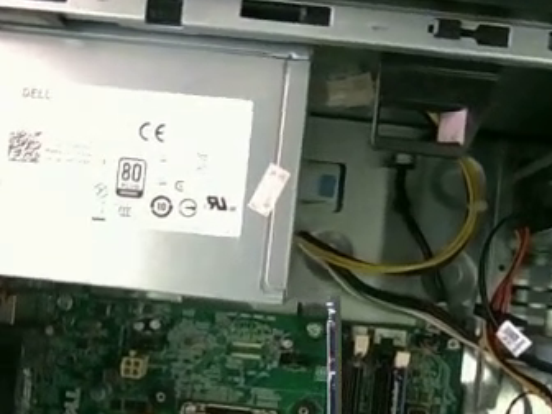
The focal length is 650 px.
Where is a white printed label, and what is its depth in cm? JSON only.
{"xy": [155, 161], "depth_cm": 20.0}
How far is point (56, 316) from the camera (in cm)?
34.1
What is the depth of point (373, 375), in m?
0.33
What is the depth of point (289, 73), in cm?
20.0
